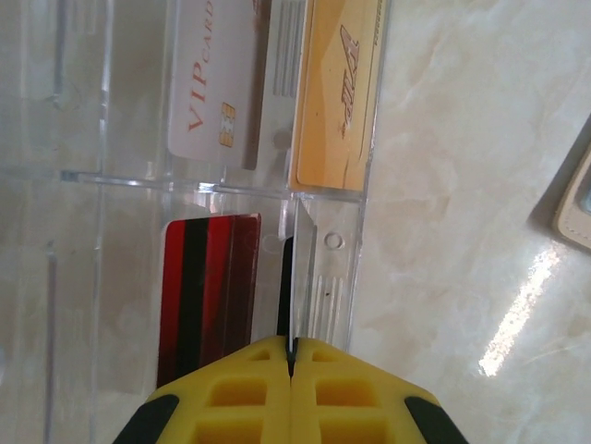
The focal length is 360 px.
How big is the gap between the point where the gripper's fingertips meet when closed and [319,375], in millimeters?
24

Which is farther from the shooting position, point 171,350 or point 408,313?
point 408,313

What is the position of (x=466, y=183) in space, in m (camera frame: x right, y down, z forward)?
(0.072, -0.017, 0.147)

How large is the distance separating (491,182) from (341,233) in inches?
2.53

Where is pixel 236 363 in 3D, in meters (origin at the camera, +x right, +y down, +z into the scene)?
(-0.011, 0.029, 0.076)

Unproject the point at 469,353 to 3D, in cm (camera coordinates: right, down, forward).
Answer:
(7.7, 5.5, 15.4)

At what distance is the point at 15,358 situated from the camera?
16.9 centimetres

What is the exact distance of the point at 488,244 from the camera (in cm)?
14.9

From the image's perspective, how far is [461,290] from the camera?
152 millimetres

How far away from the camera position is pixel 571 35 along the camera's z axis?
13.9cm

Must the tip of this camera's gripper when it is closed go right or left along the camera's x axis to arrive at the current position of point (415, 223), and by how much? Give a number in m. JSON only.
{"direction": "right", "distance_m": 0.051}

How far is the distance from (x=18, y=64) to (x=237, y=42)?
117mm

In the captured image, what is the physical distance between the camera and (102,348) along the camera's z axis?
16.6cm

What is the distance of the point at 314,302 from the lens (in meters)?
0.16

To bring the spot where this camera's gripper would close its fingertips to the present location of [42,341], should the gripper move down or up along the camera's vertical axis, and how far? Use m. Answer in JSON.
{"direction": "down", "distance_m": 0.020}

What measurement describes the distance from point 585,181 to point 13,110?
0.24m

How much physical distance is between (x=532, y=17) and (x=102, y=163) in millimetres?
185

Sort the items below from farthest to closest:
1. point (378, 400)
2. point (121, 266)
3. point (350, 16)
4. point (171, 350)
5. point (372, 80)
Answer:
point (121, 266) → point (372, 80) → point (350, 16) → point (171, 350) → point (378, 400)

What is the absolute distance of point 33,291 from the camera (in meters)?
0.17

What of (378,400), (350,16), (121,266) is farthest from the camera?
(121,266)

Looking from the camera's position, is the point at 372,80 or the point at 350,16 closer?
the point at 350,16

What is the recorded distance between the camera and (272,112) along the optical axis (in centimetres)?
14.9

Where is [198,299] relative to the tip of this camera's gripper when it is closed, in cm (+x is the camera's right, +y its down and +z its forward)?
(-2.5, -1.5, 0.1)

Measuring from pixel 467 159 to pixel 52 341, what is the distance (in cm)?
20.1

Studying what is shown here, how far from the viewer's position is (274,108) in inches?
5.83

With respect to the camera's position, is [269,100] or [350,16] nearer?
[350,16]

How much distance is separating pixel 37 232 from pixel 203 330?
114 millimetres
